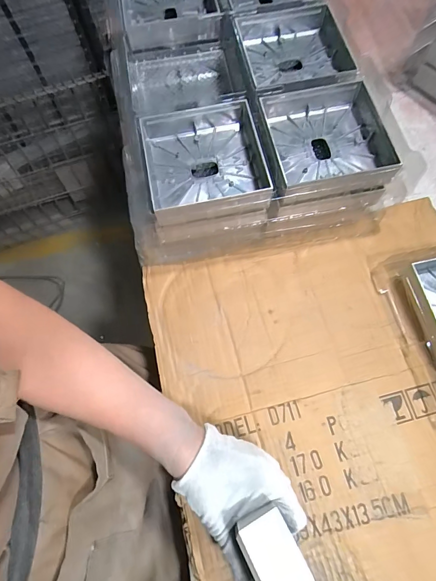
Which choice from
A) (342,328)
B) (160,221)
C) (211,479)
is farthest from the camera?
(342,328)

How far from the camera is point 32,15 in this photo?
889mm

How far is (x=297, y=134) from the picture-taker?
1.491 feet

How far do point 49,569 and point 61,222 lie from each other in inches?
47.86

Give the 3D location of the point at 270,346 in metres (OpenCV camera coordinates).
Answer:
(0.066, 0.071, 0.432)

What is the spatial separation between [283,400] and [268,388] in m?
0.021

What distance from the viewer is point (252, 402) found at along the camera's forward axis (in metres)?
0.404

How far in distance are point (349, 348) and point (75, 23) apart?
1140 millimetres

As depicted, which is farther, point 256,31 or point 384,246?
point 256,31

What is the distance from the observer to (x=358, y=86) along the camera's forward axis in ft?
1.468

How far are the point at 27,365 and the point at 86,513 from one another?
0.148 m

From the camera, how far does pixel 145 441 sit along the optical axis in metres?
0.293

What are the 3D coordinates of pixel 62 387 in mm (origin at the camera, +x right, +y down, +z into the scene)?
(-127, 79, 279)

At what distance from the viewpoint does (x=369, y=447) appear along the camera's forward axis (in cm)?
38.7

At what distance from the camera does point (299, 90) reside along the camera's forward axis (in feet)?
1.453

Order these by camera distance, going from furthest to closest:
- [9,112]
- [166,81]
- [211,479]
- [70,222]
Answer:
[70,222] → [9,112] → [166,81] → [211,479]

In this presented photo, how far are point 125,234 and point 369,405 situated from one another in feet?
3.591

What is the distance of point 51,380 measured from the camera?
0.276 m

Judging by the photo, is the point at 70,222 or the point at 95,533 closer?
the point at 95,533

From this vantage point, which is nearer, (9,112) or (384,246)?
(384,246)

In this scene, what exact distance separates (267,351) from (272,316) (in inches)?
1.82

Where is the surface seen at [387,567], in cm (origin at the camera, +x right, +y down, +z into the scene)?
(17.1, 28.1, 34.7)

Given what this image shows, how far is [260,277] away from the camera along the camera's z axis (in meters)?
0.463
